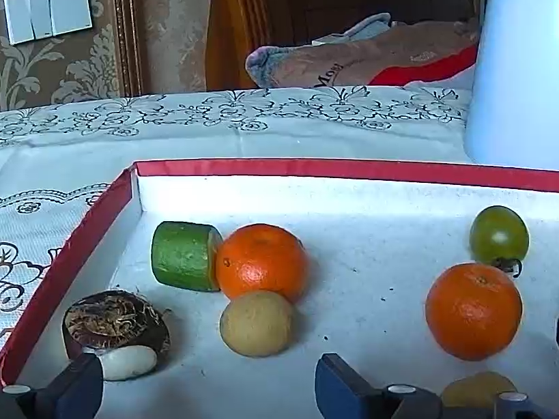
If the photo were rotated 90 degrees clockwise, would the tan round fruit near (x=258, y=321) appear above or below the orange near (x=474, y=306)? Above.
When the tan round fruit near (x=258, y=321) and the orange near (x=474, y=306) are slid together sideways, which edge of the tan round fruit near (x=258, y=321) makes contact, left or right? Right.
